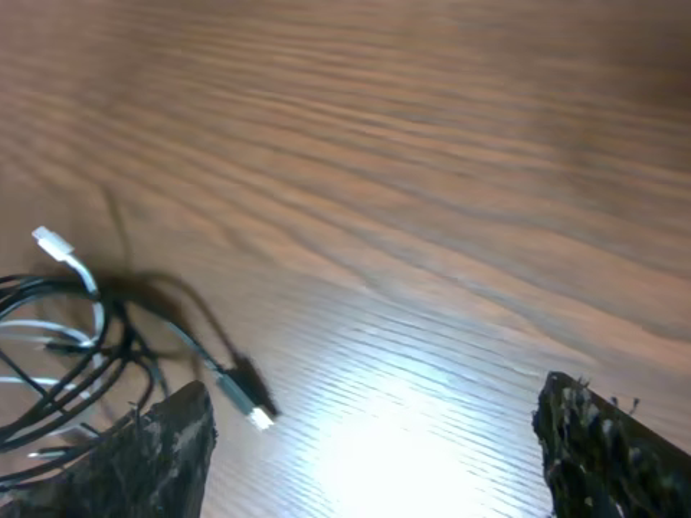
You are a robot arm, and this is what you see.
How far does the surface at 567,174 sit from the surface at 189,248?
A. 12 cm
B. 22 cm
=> B
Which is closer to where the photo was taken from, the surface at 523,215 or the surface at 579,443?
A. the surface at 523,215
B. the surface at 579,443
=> B
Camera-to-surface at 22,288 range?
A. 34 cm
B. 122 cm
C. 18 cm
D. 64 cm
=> A
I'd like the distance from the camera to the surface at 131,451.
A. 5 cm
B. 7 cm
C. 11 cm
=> B
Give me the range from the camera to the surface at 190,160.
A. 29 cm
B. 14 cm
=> A
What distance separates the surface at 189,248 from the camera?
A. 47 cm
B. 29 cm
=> B
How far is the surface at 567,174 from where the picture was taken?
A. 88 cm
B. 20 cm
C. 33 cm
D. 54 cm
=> B
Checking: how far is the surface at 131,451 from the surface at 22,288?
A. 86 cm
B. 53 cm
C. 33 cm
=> C
